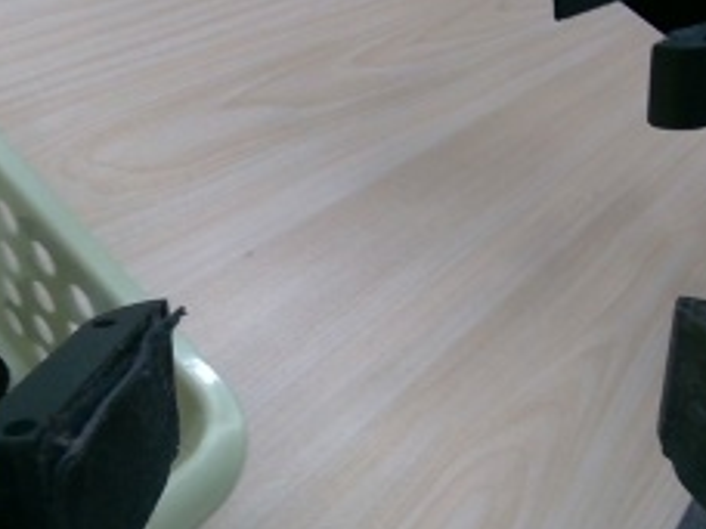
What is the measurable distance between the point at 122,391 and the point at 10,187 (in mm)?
103

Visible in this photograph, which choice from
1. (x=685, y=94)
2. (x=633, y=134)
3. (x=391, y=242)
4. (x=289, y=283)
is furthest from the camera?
(x=633, y=134)

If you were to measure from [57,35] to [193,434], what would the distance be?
23.9 centimetres

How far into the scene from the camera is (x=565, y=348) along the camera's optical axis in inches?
11.29

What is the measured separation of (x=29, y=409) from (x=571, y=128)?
373mm

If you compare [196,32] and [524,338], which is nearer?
[524,338]

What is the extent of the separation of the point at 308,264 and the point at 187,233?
48mm

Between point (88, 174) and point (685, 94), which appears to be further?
point (88, 174)

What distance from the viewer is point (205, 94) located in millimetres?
312

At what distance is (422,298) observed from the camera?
27.9 cm

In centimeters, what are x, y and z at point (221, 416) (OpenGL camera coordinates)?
(-2.6, -3.0, -13.3)

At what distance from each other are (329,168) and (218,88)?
65 millimetres

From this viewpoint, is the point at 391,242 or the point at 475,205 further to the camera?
the point at 475,205

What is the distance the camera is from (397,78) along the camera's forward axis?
36.6cm

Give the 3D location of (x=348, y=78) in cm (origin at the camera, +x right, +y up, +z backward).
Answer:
(-0.2, 9.6, -35.3)

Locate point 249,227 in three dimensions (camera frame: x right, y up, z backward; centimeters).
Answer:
(-4.2, 1.5, -27.3)

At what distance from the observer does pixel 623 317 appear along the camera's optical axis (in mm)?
308

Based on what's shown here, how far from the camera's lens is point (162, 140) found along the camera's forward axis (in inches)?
11.28

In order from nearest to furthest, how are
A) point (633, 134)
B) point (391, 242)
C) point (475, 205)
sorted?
point (391, 242) → point (475, 205) → point (633, 134)

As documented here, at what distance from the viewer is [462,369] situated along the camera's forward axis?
0.865ft

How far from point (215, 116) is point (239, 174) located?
3.5 cm

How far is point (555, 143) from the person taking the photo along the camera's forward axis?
0.374m

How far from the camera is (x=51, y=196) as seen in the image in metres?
0.153
